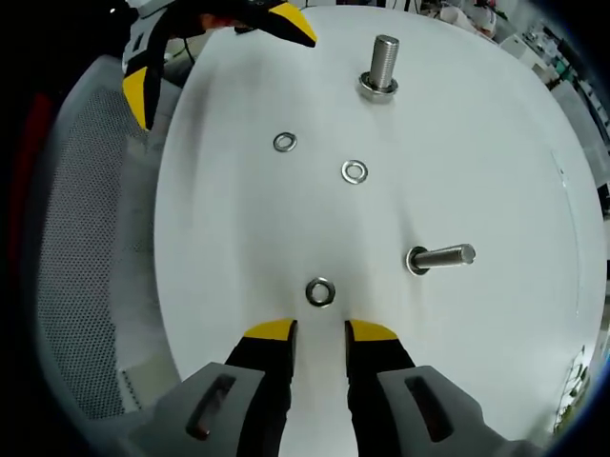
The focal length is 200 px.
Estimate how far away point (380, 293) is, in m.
0.125
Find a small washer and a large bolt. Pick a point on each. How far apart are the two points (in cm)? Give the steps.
Small washer: pixel (356, 164), depth ≈ 14.2 cm
Large bolt: pixel (377, 86), depth ≈ 13.6 cm
Gap in the image plane ≈ 8.1 cm
Depth gap = 14.2 - 13.6 = 0.6 cm
Distance = √(gap in the image plane² + depth gap²) = √(8.1² + 0.6²) = 8.1 cm
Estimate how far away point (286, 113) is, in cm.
15.8
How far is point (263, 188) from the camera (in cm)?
14.6
